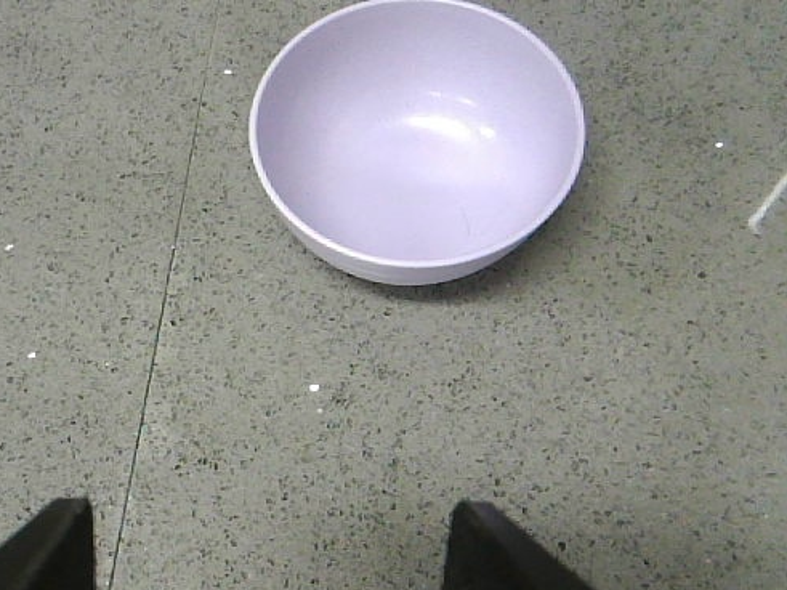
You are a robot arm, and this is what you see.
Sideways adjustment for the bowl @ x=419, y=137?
Right 70 mm.
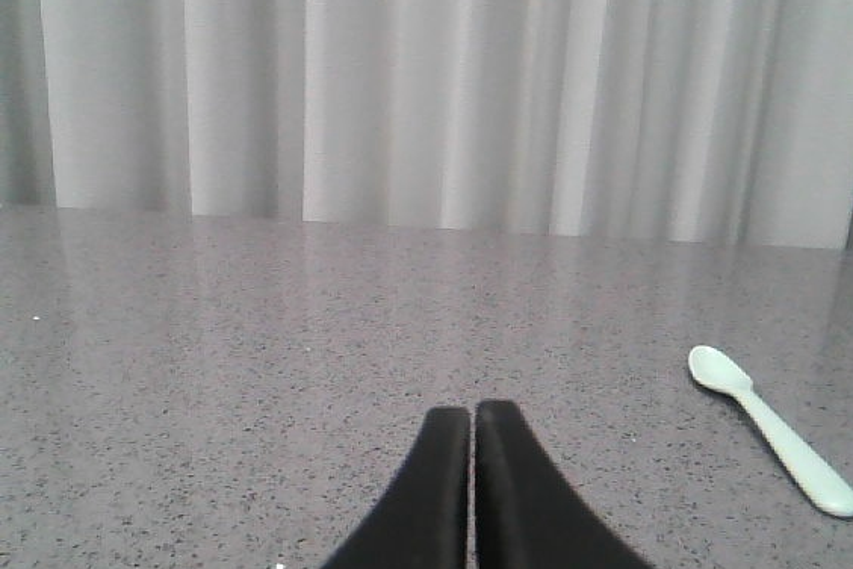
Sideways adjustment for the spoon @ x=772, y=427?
Right 163 mm.
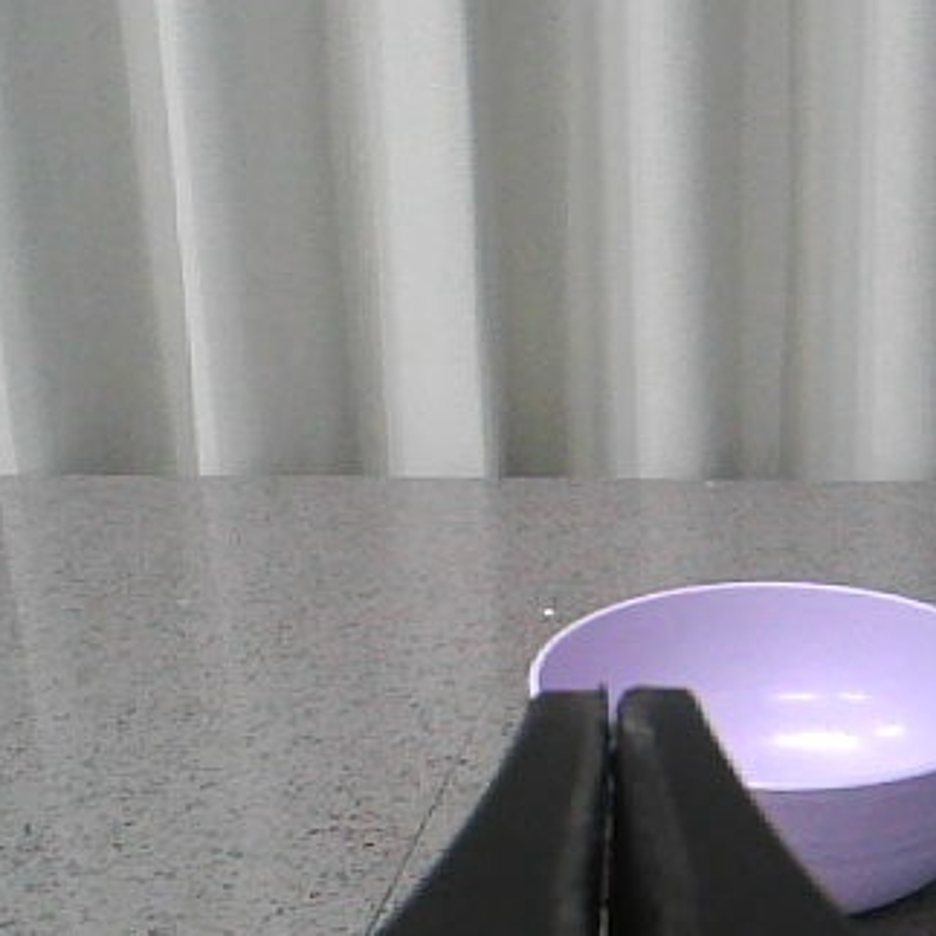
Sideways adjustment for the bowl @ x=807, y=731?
Right 60 mm.
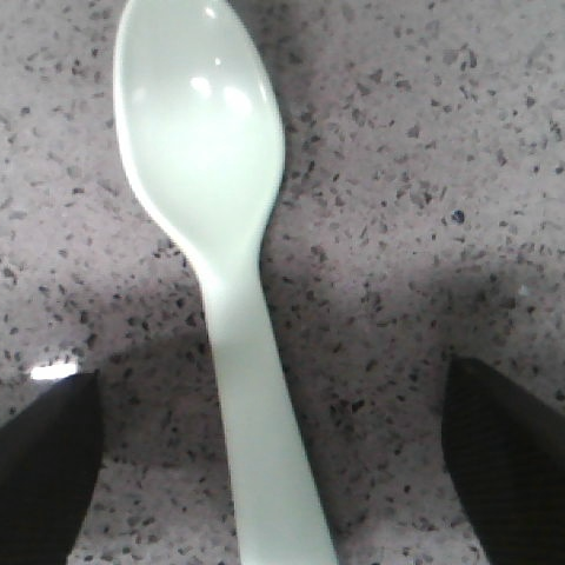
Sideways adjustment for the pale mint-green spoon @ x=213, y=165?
Left 12 mm.
